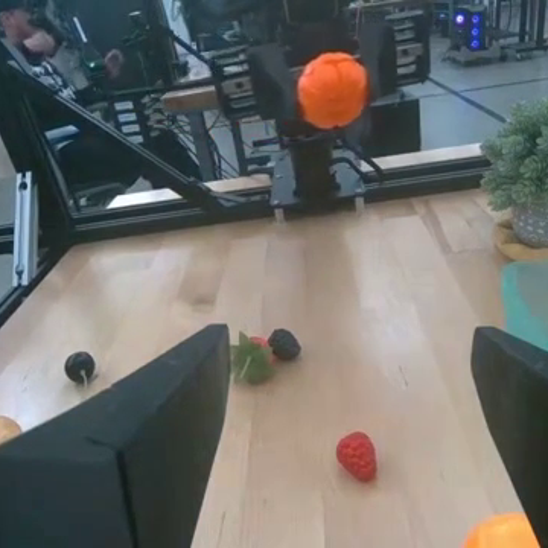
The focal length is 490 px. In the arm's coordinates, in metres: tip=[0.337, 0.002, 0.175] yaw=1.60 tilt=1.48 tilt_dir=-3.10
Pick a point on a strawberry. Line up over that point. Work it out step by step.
Strawberry: pixel (353, 448)
Where the gripper would land: below the picture
Gap right in the picture ~ -0.008 m
Gap up in the picture ~ 0.131 m
Picture right, in the arm's axes = (cos(yaw), sin(yaw)) = (cos(1.60), sin(1.60)) = (-0.029, 1.000)
Picture up, in the arm's axes = (-sin(yaw), cos(yaw)) = (-1.000, -0.029)
Move = gap right * picture right + gap up * picture up = -0.008 * (-0.029, 1.000) + 0.131 * (-1.000, -0.029) = (-0.131, -0.012) m
New position = tip + move = (0.337, 0.002) + (-0.131, -0.012) = (0.206, -0.010) m
Distance to move = sqrt((-0.131)**2 + (-0.012)**2) = 0.132 m
Already lined up (within 0.02 m)? 0.132 >= 0.02, so no
